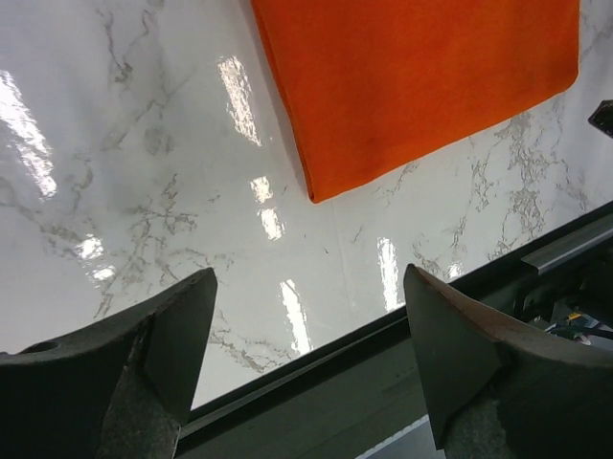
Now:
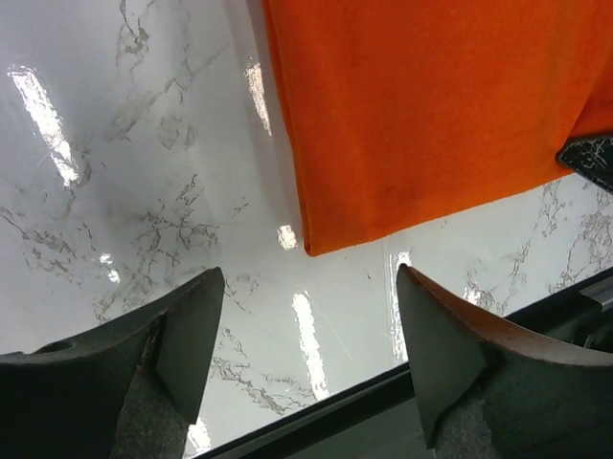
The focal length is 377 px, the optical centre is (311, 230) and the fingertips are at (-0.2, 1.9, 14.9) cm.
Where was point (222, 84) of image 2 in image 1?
[193, 101]
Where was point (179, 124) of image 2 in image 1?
[160, 135]
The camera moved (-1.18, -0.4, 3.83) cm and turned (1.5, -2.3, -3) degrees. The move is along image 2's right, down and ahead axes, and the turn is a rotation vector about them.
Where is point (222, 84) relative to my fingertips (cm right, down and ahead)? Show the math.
In image 1: (193, 101)
Lens distortion: small
With the camera's turn undone = (193, 101) rotated by (-1.5, 2.3, 3) degrees = (217, 108)
Disparity in y = 108 - 84 = 24 px
Pixels from centre = 108 - 230 = -122 px
Depth = (focal length · move down - pixels from centre · move ahead) / disparity = (377 · (-0.4) - (-122) · 3.83) / 24 = (-150.8 - (-467.26)) / 24 = 316.46 / 24 = 13.2 cm
Right of the camera = (x - centre x) · depth / focal length = (222 - 311) · 13.2 / 377 = -3.1 cm
Down from the camera = (y - centre y) · depth / focal length = (84 - 230) · 13.2 / 377 = -5.1 cm
From the fingertips = (right, down, depth) - fingertips = (-3.1, -5.1, 13.2) - (-0.2, 1.9, 14.9) = (-2.9, -7.0, -1.7) cm
Between the fingers? no
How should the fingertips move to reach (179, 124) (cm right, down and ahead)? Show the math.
In image 1: (160, 135)
Lens distortion: small, but the shift is too small to rely on once the turn is undone
Estimated depth ≈ 13.2 cm
Right of the camera = (x - centre x) · depth / focal length = (179 - 311) · 13.2 / 377 = -4.6 cm
Down from the camera = (y - centre y) · depth / focal length = (124 - 230) · 13.2 / 377 = -3.7 cm
From the fingertips = (right, down, depth) - fingertips = (-4.6, -3.7, 13.2) - (-0.2, 1.9, 14.9) = (-4.4, -5.6, -1.7) cm
Between the fingers? no
